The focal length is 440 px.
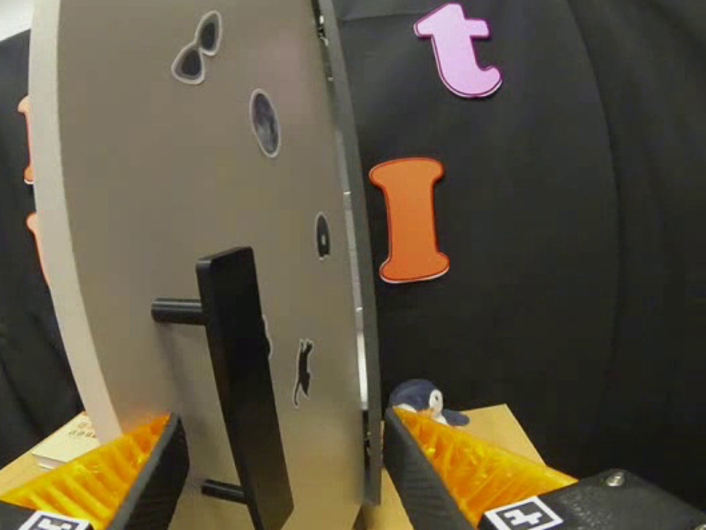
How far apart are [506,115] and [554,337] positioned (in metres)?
0.661

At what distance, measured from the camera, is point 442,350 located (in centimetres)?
109.4

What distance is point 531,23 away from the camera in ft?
3.152

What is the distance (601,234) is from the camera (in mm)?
1035

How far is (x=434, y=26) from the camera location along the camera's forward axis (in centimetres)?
96.7

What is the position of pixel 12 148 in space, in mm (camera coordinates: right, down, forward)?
(-928, -364, 900)

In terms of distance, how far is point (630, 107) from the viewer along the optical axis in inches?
35.60

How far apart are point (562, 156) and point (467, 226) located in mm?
338

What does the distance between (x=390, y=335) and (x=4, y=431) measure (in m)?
1.256

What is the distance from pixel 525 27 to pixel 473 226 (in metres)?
0.653

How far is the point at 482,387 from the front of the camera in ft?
3.618

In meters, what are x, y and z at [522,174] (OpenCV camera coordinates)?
(0.435, -0.249, 1.026)

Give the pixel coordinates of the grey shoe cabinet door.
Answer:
[151, 180]

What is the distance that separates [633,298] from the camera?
39.26 inches

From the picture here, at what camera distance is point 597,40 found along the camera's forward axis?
917 mm
